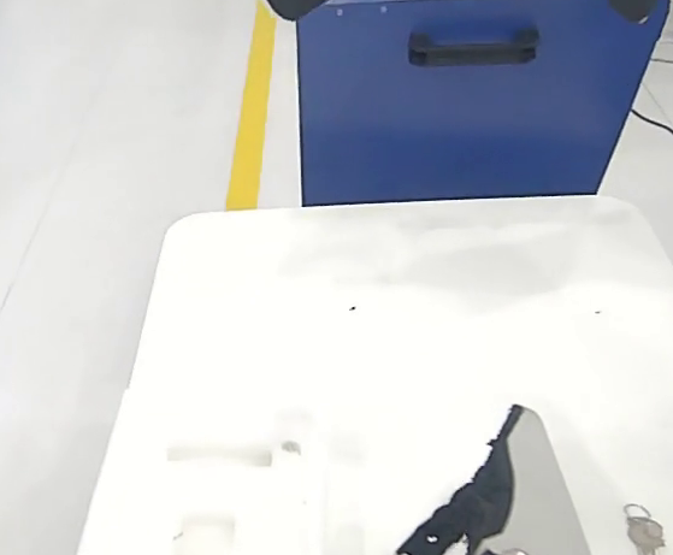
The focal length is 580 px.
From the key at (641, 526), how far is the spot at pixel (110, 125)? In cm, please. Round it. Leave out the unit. 216
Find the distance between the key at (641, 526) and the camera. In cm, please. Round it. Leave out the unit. 50
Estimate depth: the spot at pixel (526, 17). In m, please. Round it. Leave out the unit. 0.75
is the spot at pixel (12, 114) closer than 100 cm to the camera No
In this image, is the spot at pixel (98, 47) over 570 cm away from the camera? No
